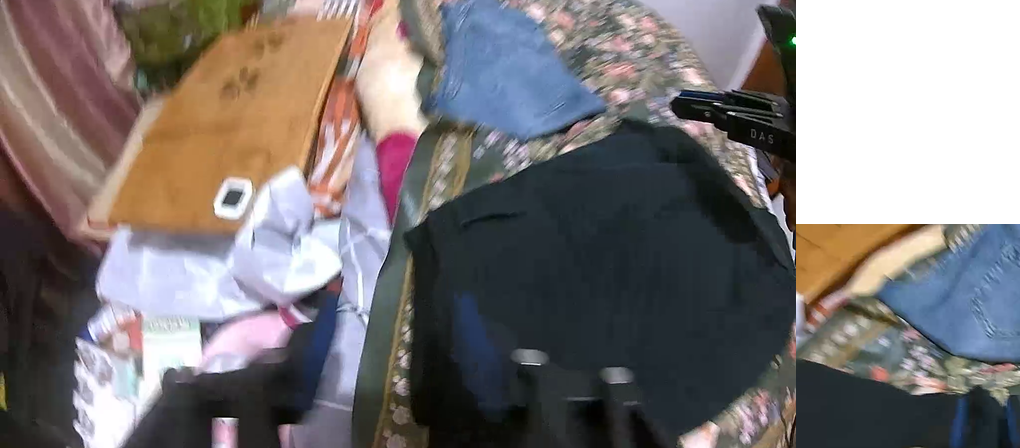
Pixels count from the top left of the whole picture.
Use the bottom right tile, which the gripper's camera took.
The actual distance between point (x=982, y=369) and point (x=952, y=371) is close to 4 cm.
As the crow flies, point (x=879, y=348) to point (x=941, y=374) is 8 cm.
Point (x=809, y=272) appears at a camera distance of 46 cm.
The range from the camera to point (x=996, y=283) is 33 cm.
From the viewpoint of this photo, point (x=952, y=371) is 29 cm away.
The vector from point (x=837, y=349) to point (x=996, y=283) has a length of 22 cm.
Along the camera's viewing axis, point (x=982, y=369) is 26 cm out.
